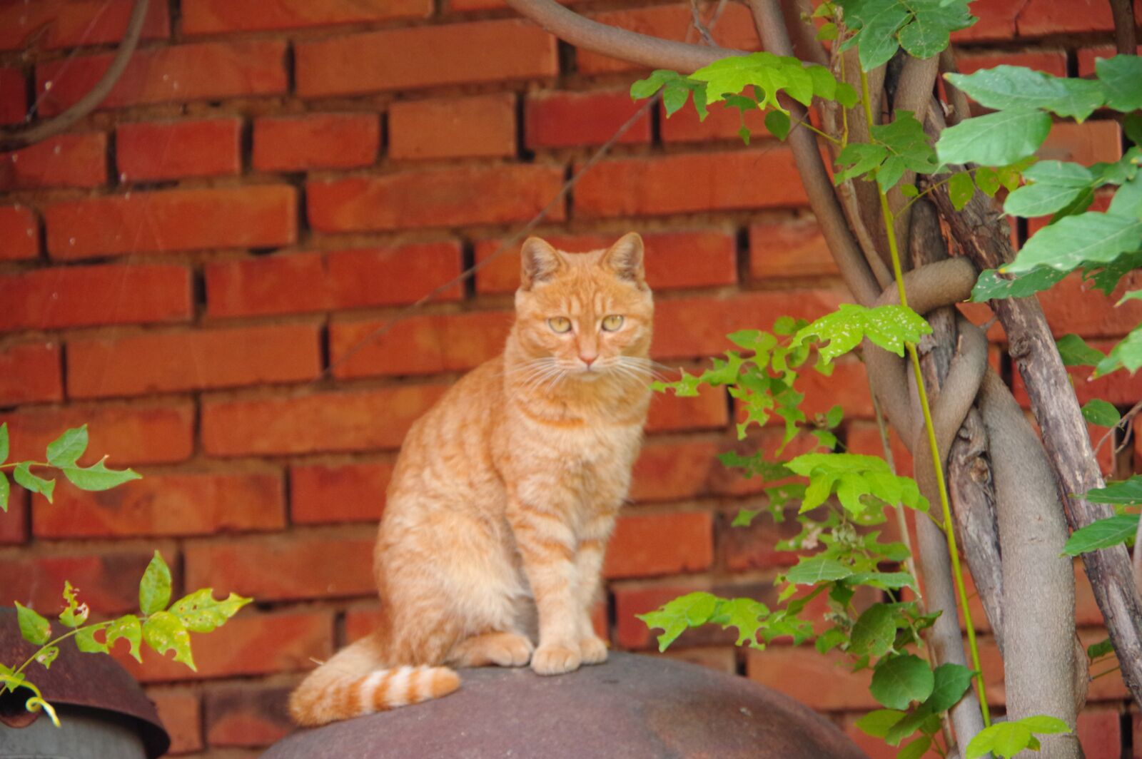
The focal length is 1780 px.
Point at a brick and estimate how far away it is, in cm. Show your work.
Pixel: (659, 260)
Opposite edges: (477, 262), (734, 257)
Size in pixels = √((734 − 477)² + (262 − 257)²) = 257 px
Actual size ≈ 25.7 cm
Distance = focal length × actual size / size in pixels = 1780 × 25.7 / 257 = 178.0 cm
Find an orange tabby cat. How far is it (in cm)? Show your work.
Pixel: (506, 496)
Opposite edges: (400, 705), (639, 240)
Size in pixels = √((639 − 400)² + (705 − 240)²) = 523 px
Actual size ≈ 44.5 cm
Distance = focal length × actual size / size in pixels = 1780 × 44.5 / 523 = 151.5 cm
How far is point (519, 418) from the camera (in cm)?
150.7
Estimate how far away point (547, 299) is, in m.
1.554
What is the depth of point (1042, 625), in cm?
114.3
